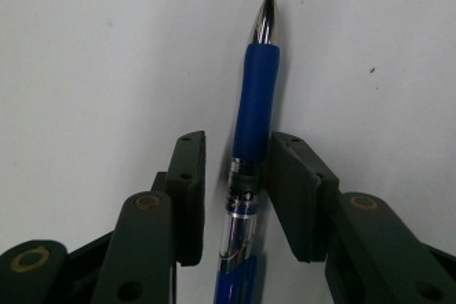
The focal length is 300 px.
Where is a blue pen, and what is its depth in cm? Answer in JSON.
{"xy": [236, 271], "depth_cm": 10.8}
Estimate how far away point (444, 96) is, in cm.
9.1
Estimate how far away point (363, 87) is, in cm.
9.8
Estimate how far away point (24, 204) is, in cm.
15.6
